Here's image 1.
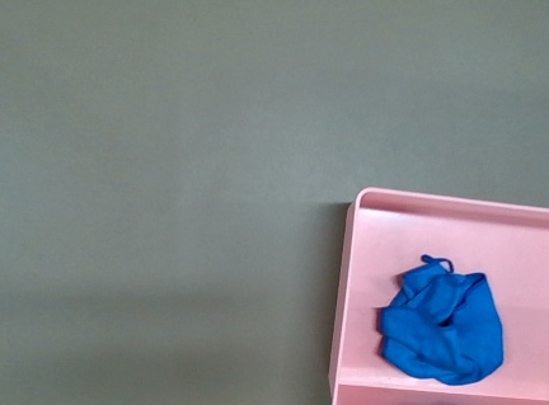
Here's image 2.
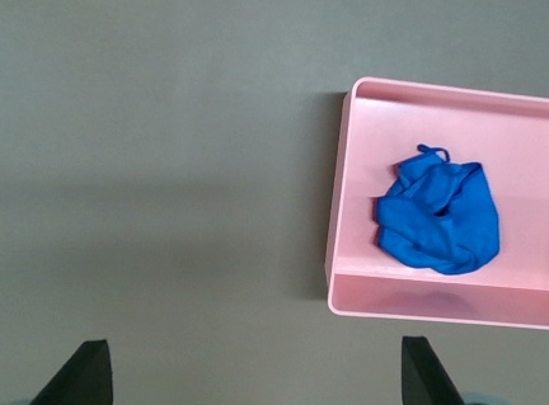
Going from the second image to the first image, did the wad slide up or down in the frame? down
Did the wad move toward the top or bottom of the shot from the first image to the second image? top
